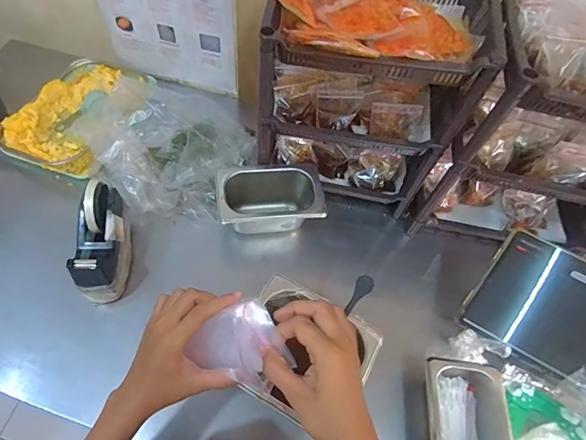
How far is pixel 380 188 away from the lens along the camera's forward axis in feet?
2.443

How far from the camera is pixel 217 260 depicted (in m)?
0.741

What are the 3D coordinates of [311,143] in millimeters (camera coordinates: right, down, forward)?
(33, -150, 763)

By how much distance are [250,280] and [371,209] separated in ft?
0.934

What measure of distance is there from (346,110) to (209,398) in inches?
19.35

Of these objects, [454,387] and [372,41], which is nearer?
[372,41]

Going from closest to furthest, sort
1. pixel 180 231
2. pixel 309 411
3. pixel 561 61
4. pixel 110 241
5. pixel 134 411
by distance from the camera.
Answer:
pixel 309 411
pixel 134 411
pixel 561 61
pixel 110 241
pixel 180 231

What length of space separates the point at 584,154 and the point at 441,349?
34.6cm

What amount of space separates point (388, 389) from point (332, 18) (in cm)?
55.1

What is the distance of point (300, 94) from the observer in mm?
623

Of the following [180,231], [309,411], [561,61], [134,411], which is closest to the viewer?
[309,411]

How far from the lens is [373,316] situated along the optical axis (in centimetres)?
68.1

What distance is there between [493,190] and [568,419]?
394mm

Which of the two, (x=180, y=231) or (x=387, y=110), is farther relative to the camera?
(x=180, y=231)

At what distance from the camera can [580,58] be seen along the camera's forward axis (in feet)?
1.490

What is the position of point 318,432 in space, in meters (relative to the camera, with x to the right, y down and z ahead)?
(0.019, 0.167, 0.299)

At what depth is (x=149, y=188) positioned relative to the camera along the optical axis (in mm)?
636

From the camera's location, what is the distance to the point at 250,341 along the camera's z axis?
13.68 inches

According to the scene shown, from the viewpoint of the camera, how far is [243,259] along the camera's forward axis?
751 millimetres

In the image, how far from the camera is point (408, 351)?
62.7 centimetres

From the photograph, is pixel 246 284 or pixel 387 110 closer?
pixel 387 110

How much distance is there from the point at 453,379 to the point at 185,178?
53.6 centimetres

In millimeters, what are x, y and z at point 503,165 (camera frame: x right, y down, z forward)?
(308, -81, 599)
